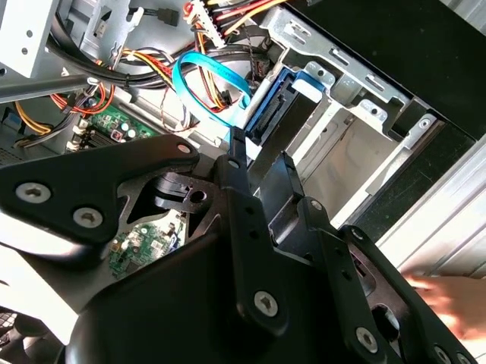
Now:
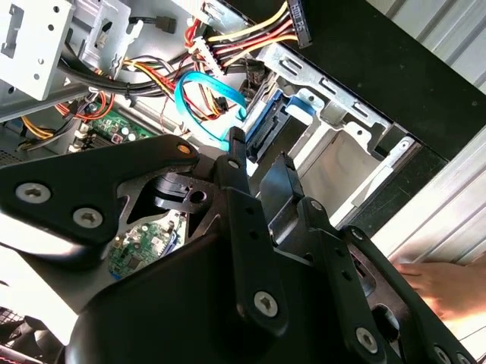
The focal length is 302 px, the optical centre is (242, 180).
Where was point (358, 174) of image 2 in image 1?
[372, 162]
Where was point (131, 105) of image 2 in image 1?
[132, 101]
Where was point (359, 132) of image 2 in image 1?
[373, 111]
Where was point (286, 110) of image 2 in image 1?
[293, 86]
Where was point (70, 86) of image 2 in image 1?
[68, 77]
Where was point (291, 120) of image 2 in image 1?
[298, 98]
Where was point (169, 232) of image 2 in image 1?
[170, 234]
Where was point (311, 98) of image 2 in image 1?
[320, 72]
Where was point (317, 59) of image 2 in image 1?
[326, 22]
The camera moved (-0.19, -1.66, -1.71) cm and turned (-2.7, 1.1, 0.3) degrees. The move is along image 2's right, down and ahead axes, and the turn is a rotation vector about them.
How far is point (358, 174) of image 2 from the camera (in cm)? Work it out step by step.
Match in image 1: (372, 162)
Lens distortion: small
Without the rotation = (372, 162) rotated by (2.7, -1.1, -0.3) degrees = (366, 147)
Shift in y = 147 - 174 = -27 px
Pixels from centre = 147 - 180 = -33 px
Depth = (focal length · move down - pixels from centre · move ahead) / shift = (302 · (-1.66) - (-33) · (-1.71)) / (-27) = (-501.32 - 56.43) / (-27) = -557.75 / (-27) = 20.7 cm
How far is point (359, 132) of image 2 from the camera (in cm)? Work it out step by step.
Match in image 1: (373, 111)
Lens distortion: small
Without the rotation = (373, 111) rotated by (2.7, -1.1, -0.3) degrees = (367, 96)
Shift in y = 96 - 132 = -36 px
Pixels from centre = 96 - 180 = -84 px
Depth = (focal length · move down - pixels from centre · move ahead) / shift = (302 · (-1.66) - (-84) · (-1.71)) / (-36) = (-501.32 - 143.64) / (-36) = -644.96 / (-36) = 17.9 cm
